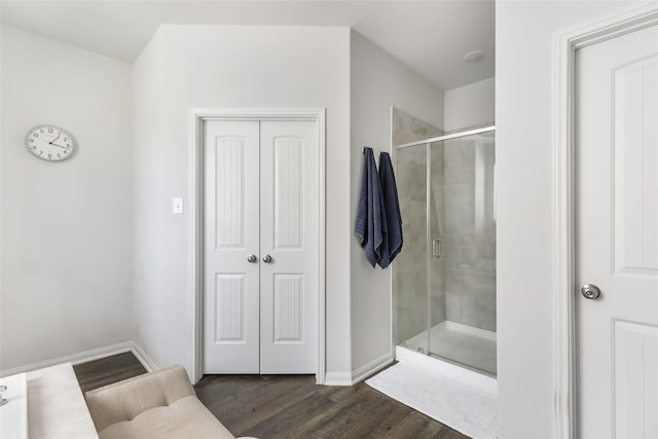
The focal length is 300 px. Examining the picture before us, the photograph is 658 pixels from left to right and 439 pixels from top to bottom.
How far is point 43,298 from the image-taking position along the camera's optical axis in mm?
2463

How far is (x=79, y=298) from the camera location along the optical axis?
8.58 ft

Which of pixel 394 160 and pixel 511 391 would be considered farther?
pixel 394 160

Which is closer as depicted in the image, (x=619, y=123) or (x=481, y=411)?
(x=619, y=123)

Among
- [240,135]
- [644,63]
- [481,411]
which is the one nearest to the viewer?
[644,63]

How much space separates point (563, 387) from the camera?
1312 millimetres

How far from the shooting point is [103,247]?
273 cm

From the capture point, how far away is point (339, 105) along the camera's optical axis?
223 cm

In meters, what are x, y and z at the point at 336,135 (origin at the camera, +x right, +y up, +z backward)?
(0.06, 0.63, -2.23)

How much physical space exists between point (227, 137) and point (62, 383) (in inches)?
69.1

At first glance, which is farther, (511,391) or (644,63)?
(511,391)

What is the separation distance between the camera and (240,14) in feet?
6.82

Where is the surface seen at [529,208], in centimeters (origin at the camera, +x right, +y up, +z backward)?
(95, 5, -140)

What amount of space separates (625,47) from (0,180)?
3.92 m

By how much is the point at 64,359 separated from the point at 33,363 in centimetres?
19

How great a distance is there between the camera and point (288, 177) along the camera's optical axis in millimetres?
2305

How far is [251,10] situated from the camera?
6.68 feet

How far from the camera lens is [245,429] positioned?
175 centimetres

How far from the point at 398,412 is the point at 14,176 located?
3.33 meters

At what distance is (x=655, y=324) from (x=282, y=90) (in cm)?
238

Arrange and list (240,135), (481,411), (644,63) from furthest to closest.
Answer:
(240,135)
(481,411)
(644,63)

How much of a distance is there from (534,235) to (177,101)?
2.44 m

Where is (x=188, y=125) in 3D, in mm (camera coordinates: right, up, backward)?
(-1049, 699, -2219)
